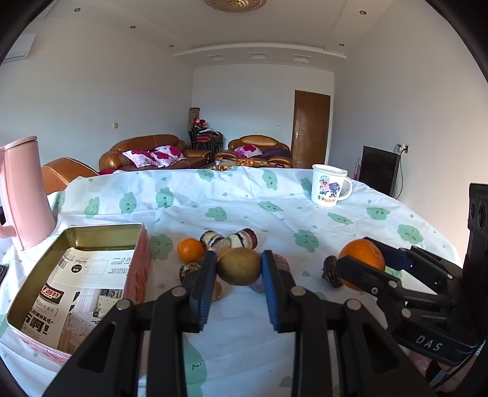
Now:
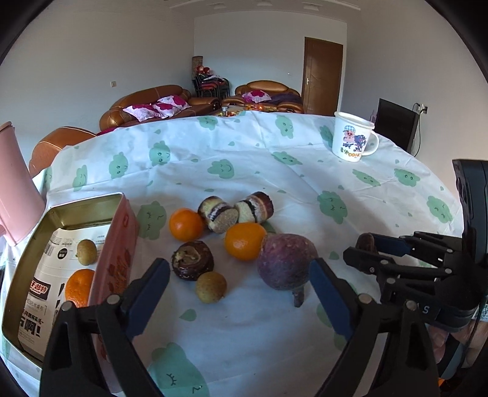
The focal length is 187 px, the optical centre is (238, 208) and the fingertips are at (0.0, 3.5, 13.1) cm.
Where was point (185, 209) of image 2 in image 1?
[190, 237]
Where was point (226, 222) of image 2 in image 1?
[221, 248]
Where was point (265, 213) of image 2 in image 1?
[251, 243]
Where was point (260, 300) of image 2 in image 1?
[246, 302]
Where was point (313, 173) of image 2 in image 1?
[292, 217]
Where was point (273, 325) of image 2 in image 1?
[256, 318]
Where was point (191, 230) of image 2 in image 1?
[195, 252]
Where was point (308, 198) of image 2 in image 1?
[286, 235]
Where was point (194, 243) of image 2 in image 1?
[197, 261]
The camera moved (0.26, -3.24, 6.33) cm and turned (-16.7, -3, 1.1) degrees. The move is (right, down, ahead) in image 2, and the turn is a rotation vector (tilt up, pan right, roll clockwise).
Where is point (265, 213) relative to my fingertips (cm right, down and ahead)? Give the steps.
Same point in image 1: (251, 243)
Lens distortion: small
Corrected for the turn = (251, 243) rotated by (16.7, 3, -1.1) degrees = (261, 188)
Parallax in y = 188 - 213 = -25 px
Pixels from centre = 188 - 208 = -20 px
Depth = (focal length * move down - pixels from centre * move ahead) / parallax = (187 * (-3.24) - (-20) * 6.33) / (-25) = (-605.88 - (-126.6)) / (-25) = -479.28 / (-25) = 19.2 cm
Right of the camera = (x - centre x) * depth / focal length = (265 - 238) * 19.2 / 187 = 2.8 cm
Down from the camera = (y - centre y) * depth / focal length = (213 - 208) * 19.2 / 187 = 0.5 cm
From the fingertips = (right, down, depth) - fingertips = (2.8, 0.5, 19.2) - (0.0, 3.5, 13.1) = (2.8, -3.0, 6.1) cm
Would the fingertips close on that exact spot? no
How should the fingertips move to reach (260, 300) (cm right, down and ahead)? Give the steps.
Same point in image 1: (246, 302)
Lens distortion: small
Corrected for the turn = (246, 302) rotated by (16.7, 3, -1.1) degrees = (256, 241)
Parallax in y = 241 - 300 = -59 px
Pixels from centre = 241 - 208 = 33 px
Depth = (focal length * move down - pixels from centre * move ahead) / parallax = (187 * (-3.24) - 33 * 6.33) / (-59) = (-605.88 - 208.89) / (-59) = -814.77 / (-59) = 13.8 cm
Right of the camera ≈ 1.8 cm
Down from the camera ≈ 7.5 cm
From the fingertips = (right, down, depth) - fingertips = (1.8, 7.5, 13.8) - (0.0, 3.5, 13.1) = (1.8, 4.0, 0.7) cm
Would the fingertips close on that exact spot? no
